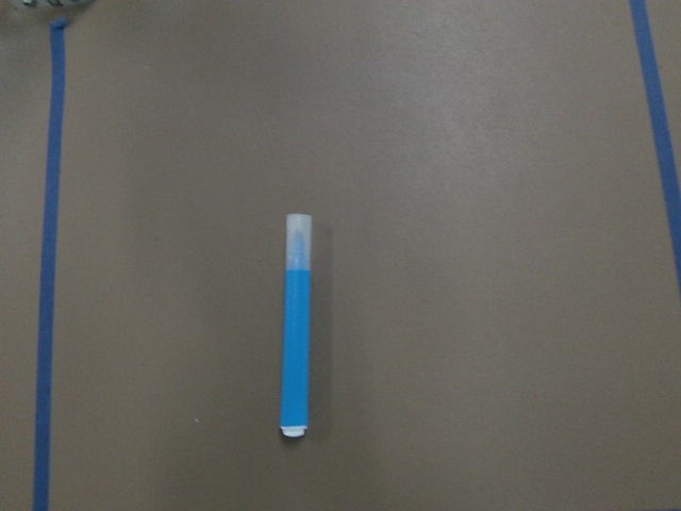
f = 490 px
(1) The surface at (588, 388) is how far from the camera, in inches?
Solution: Maybe 11.4 inches.
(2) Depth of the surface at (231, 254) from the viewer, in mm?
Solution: Around 318 millimeters.
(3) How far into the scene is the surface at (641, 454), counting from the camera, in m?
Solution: It's about 0.283 meters away.
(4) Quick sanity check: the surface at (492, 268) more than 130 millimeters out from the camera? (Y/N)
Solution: Y.
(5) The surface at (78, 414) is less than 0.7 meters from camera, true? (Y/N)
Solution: Y.
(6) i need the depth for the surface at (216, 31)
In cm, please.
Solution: Estimated at 34.4 centimeters.
